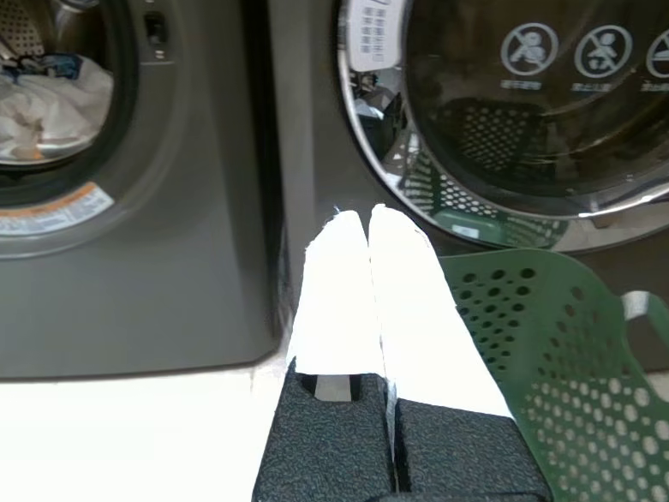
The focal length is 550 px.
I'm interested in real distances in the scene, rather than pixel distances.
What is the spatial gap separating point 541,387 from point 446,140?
410 mm

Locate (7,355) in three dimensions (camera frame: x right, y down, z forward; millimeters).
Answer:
(-524, 166, 867)

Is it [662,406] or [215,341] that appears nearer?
[662,406]

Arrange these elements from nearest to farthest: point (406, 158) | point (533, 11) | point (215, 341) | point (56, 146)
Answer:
point (533, 11), point (406, 158), point (56, 146), point (215, 341)

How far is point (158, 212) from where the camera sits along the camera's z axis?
2.350 ft

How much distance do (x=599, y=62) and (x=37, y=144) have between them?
744 mm

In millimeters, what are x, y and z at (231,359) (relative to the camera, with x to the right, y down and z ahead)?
(-175, 181, 928)

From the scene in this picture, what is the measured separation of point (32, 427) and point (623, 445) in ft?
2.752

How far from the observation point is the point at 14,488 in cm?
78.5

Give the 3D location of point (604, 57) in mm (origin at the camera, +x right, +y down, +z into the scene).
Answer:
(277, -199, 575)

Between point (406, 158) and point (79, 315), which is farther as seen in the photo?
point (79, 315)

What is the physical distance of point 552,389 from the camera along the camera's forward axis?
0.781 metres

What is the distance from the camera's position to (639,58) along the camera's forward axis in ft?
1.892

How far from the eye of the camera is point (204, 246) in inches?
30.03

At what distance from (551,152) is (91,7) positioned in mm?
861

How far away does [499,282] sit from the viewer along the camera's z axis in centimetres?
74.3

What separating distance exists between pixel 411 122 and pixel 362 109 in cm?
5.6

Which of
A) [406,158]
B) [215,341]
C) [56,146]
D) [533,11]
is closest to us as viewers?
[533,11]

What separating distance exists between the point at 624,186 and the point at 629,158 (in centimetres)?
3.5

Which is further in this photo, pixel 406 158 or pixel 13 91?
pixel 13 91

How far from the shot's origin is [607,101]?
1.991 feet

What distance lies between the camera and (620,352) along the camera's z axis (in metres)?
0.634

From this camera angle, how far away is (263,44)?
62.1 centimetres
